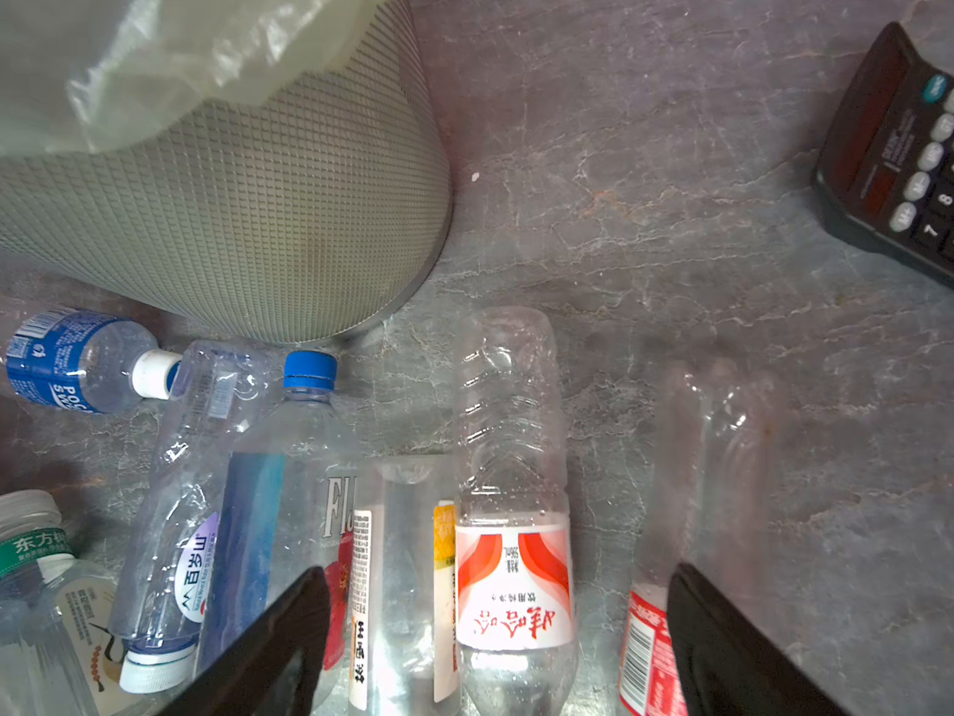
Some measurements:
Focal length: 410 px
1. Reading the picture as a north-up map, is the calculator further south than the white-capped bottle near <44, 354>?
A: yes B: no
B: no
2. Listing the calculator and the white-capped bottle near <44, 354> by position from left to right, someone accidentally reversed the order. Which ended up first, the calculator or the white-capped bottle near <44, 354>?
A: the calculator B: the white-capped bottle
A: the calculator
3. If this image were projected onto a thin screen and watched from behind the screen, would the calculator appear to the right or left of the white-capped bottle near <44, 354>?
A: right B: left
B: left
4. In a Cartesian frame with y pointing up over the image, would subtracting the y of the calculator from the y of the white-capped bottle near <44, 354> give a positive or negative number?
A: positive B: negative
B: negative
